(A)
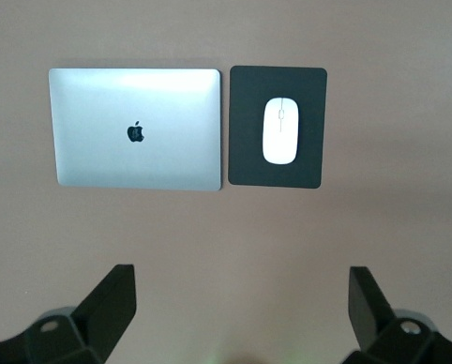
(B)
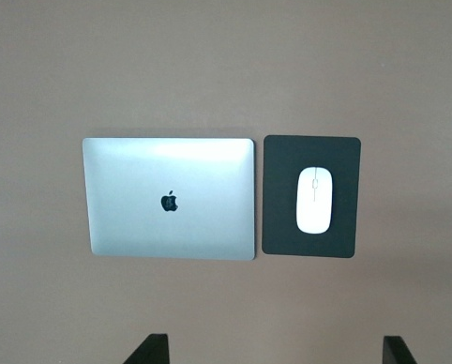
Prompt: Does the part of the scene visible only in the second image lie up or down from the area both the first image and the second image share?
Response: up

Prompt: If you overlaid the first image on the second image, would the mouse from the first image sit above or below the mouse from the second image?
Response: above

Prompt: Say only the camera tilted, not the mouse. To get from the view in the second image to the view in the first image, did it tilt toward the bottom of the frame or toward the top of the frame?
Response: toward the bottom of the frame

